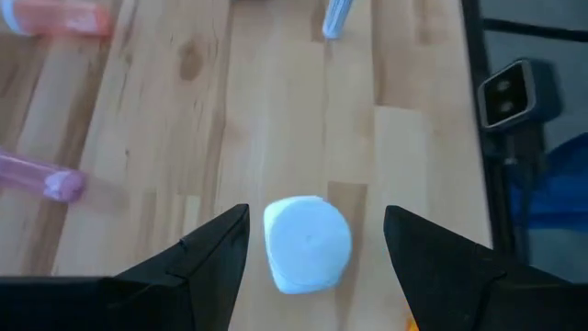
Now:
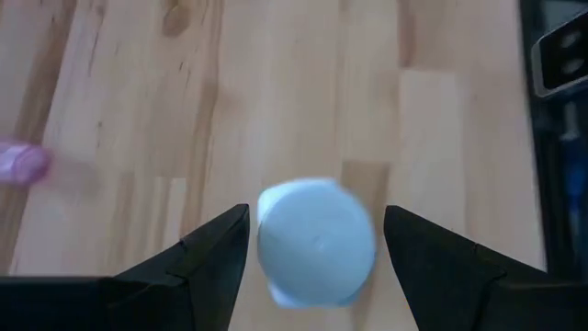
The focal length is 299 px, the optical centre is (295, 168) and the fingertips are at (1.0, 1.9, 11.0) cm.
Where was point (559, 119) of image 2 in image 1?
[502, 146]
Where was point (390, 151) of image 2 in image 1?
[367, 173]
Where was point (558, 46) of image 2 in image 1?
[495, 90]
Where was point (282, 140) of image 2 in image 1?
[279, 164]
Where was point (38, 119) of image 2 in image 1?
[75, 148]
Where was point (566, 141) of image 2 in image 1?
[508, 165]
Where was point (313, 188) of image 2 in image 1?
[309, 202]
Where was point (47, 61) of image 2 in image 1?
[84, 99]
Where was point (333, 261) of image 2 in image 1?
[319, 256]
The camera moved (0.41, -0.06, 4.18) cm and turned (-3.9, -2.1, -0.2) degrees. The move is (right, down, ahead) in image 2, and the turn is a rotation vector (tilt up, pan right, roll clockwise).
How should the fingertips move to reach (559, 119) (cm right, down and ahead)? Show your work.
Same point in image 1: (502, 146)
Lens distortion: small
With the camera's turn undone = (502, 146) rotated by (3.9, 2.1, 0.2) degrees = (520, 125)
Shift in x = 520 − 559 = -39 px
Pixels from centre = 520 − 295 = 225 px
Depth = (focal length × move right − pixels from centre × move ahead) ÷ shift = (299 × 0.41 − 225 × 4.18) ÷ (-39) = (122.59 − 940.5) ÷ (-39) = -817.91 ÷ (-39) = 21.0 cm
Right of the camera ≈ 18.9 cm
Down from the camera ≈ -3.4 cm
From the fingertips = (right, down, depth) − fingertips = (18.9, -3.4, 21.0) − (1.0, 1.9, 11.0) = (17.9, -5.3, 10.0) cm
Between the fingers? no
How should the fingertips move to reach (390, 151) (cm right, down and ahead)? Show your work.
Same point in image 1: (367, 173)
Lens distortion: small
With the camera's turn undone = (367, 173) rotated by (3.9, 2.1, 0.2) degrees = (379, 153)
Shift in x = 379 − 390 = -11 px
Pixels from centre = 379 − 295 = 84 px
Depth = (focal length × move right − pixels from centre × move ahead) ÷ shift = (299 × 0.41 − 84 × 4.18) ÷ (-11) = (122.59 − 351.12) ÷ (-11) = -228.53 ÷ (-11) = 20.8 cm
Right of the camera = (x − centre x) × depth ÷ focal length = (390 − 295) × 20.8 ÷ 299 = 6.6 cm
Down from the camera = (y − centre y) × depth ÷ focal length = (151 − 168) × 20.8 ÷ 299 = -1.2 cm
From the fingertips = (right, down, depth) − fingertips = (6.6, -1.2, 20.8) − (1.0, 1.9, 11.0) = (5.6, -3.1, 9.8) cm
Between the fingers? no
